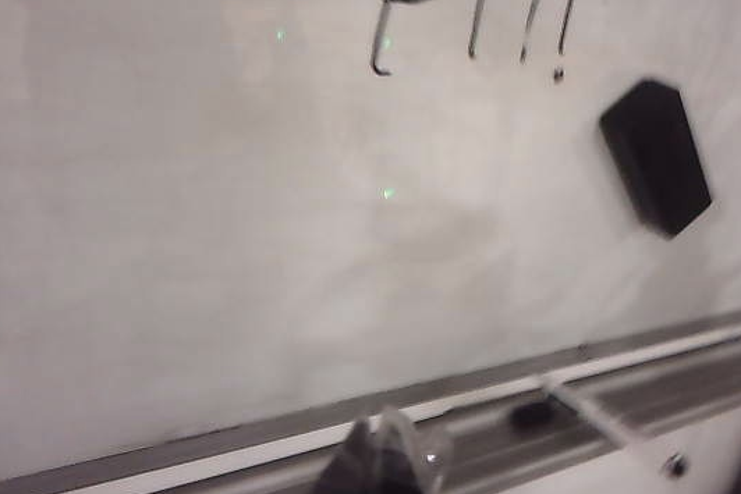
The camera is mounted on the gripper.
Query: Sideways adjustment for the black magnetic whiteboard eraser near (656,156)? Give it in cm. Tell me briefly.
Result: 16.3 cm to the right, approximately.
Query: how far is the black cap near (534,415) off the gripper centerline, left or right? Give it in cm. Tell me briefly.
Result: I'd say 8.6 cm to the right.
Query: How much further along its pointing direction must the tool tip go to reach the level of the black magnetic whiteboard eraser near (656,156)? Give it in cm. Tell me briefly.
Result: The black magnetic whiteboard eraser near (656,156): 33.7 cm.
Query: Horizontal alignment with the glossy whiteboard near (184,174) requires moving which way, left or right? Tell me briefly.
Result: left
